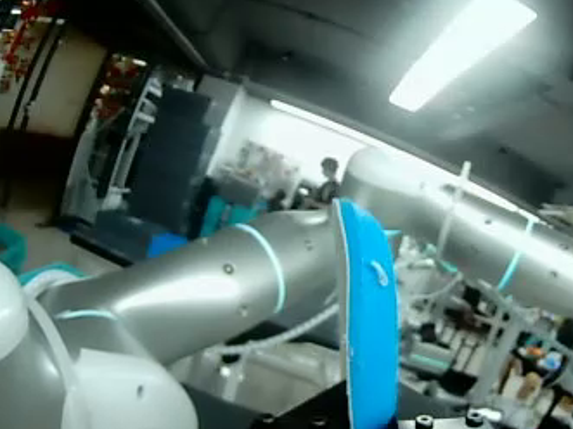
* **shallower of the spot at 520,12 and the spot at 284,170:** The spot at 520,12
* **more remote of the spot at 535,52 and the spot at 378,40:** The spot at 378,40
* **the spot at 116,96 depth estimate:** 3.75m
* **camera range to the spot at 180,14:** 3.58m
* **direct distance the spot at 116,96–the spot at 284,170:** 2.26m
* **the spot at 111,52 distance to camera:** 3.63m
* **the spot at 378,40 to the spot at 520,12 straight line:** 2.05m
